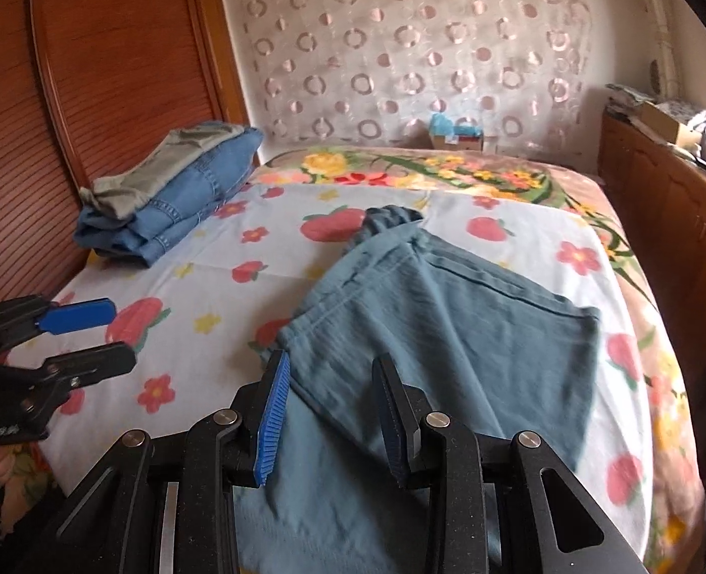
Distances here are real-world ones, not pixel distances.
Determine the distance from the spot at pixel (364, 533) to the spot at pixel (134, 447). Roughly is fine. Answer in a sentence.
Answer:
The segment joining the spot at pixel (364, 533) and the spot at pixel (134, 447) has a length of 5 inches.
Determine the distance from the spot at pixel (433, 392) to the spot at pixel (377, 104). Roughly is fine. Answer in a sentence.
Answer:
The segment joining the spot at pixel (433, 392) and the spot at pixel (377, 104) has a length of 80 inches.
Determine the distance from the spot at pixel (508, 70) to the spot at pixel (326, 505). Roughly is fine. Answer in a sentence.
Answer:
The segment joining the spot at pixel (508, 70) and the spot at pixel (326, 505) has a length of 82 inches.
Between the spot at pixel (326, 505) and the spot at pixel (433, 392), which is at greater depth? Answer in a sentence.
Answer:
Comparing the spot at pixel (433, 392) and the spot at pixel (326, 505), the more distant object is the spot at pixel (433, 392).
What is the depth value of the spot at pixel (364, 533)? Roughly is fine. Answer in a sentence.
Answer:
The distance from the camera to the spot at pixel (364, 533) is 5 inches.
